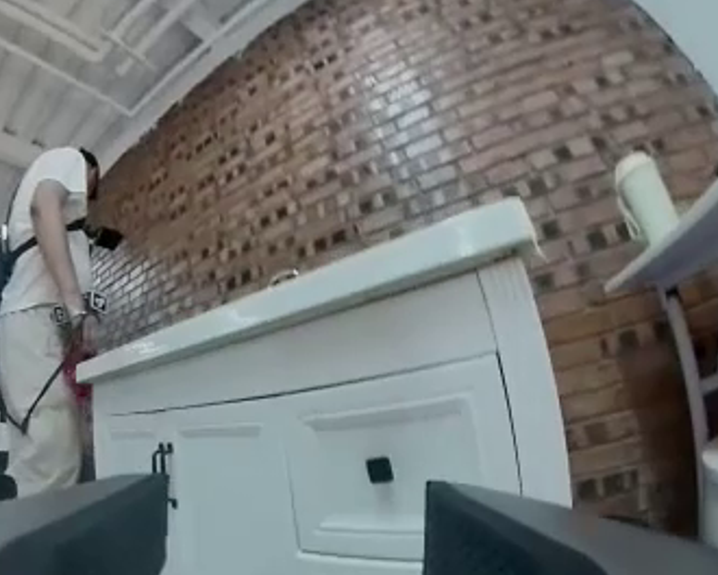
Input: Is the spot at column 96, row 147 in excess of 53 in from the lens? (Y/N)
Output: Y.
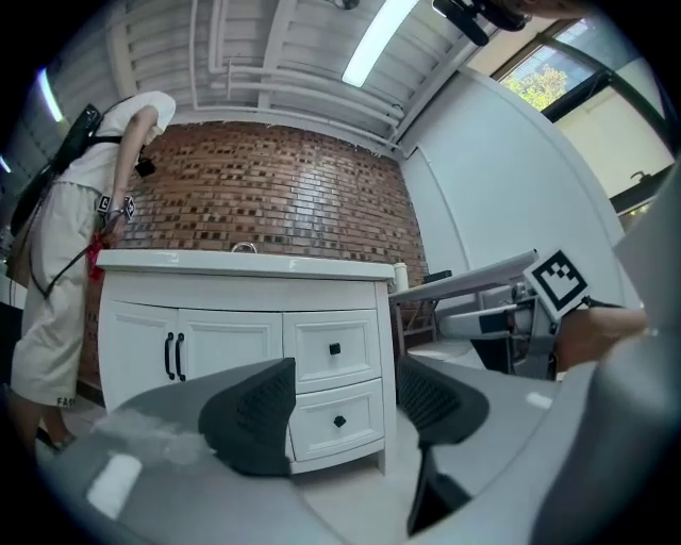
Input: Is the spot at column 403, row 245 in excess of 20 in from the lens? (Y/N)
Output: Y.
